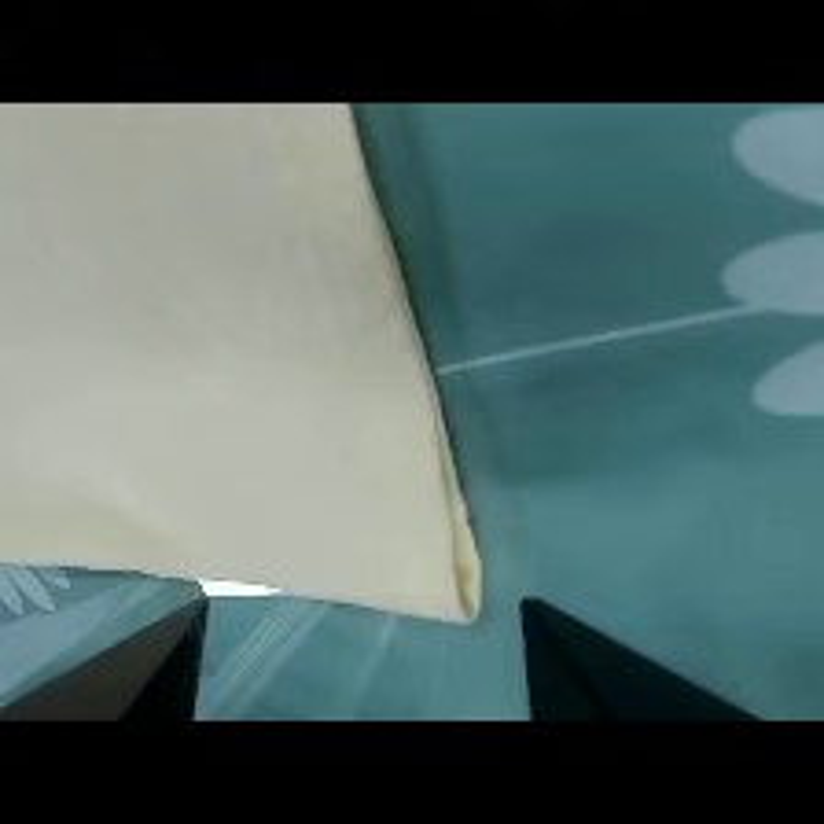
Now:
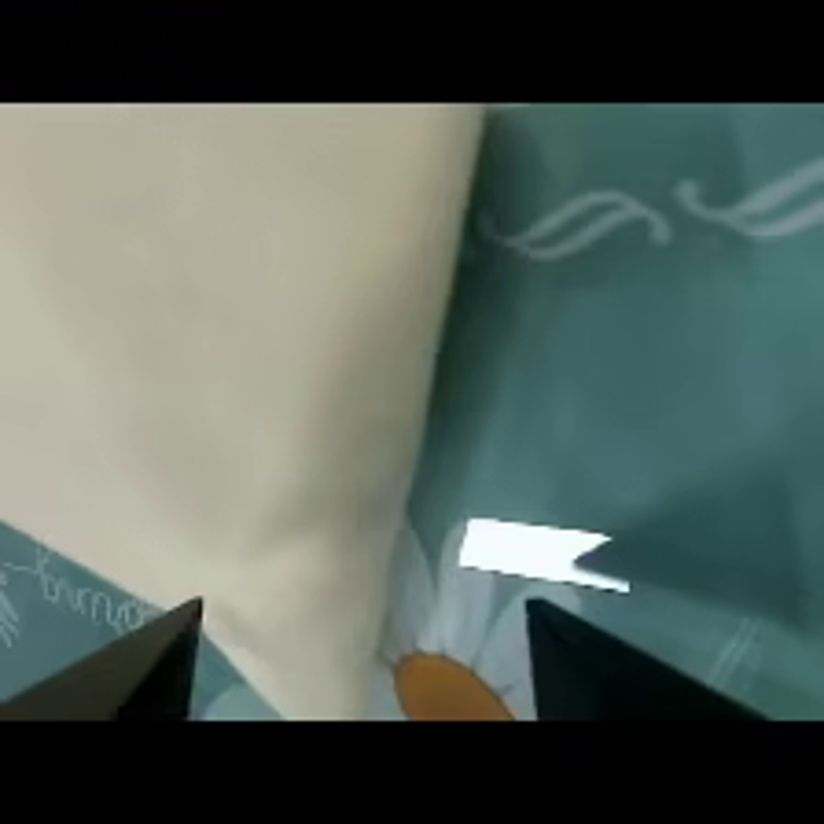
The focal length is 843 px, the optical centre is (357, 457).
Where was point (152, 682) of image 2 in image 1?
on the gripper
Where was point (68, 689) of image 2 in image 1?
on the gripper
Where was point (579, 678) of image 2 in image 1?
on the gripper
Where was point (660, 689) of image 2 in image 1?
on the gripper
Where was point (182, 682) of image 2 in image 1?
on the gripper
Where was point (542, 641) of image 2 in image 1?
on the gripper
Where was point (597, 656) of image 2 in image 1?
on the gripper
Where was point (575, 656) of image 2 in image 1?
on the gripper
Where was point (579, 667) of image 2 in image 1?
on the gripper
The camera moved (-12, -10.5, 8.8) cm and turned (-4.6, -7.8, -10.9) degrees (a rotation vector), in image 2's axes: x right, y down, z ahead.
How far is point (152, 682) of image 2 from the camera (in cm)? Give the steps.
Match in image 1: it moves with the camera, so can't triangulate
Depth ~ 15.8 cm
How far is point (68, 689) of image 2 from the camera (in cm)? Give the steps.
Match in image 1: it moves with the camera, so can't triangulate
Depth ~ 14.1 cm
